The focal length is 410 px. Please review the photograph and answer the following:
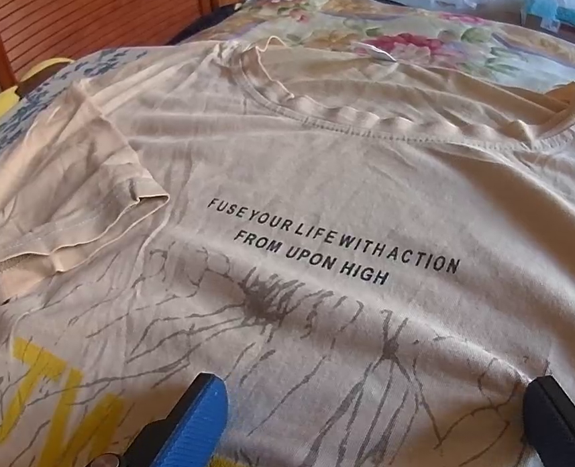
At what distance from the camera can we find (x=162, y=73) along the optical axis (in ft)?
0.921

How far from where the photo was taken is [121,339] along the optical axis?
135 mm

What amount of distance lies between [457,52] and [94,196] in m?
0.963

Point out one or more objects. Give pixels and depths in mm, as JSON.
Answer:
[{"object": "floral bedspread", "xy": [453, 46], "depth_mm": 916}, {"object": "beige T-shirt", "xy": [487, 199], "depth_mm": 152}]

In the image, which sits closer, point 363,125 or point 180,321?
point 180,321

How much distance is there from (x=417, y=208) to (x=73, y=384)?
0.145m

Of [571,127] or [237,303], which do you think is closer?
[237,303]

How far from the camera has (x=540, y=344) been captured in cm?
10.6

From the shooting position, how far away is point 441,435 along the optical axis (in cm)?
9.4

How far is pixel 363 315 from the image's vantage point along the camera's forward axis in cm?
12.5

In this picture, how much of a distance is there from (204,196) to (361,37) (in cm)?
97.3

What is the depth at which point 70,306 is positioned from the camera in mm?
148

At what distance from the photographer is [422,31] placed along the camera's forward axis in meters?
0.984

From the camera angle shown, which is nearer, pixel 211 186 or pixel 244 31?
pixel 211 186

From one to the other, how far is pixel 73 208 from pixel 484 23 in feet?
3.933

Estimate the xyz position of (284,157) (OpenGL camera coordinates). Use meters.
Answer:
(-0.002, 0.035, -0.188)

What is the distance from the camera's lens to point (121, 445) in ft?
0.359

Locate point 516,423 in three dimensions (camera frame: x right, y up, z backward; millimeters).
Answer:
(61, -52, -91)
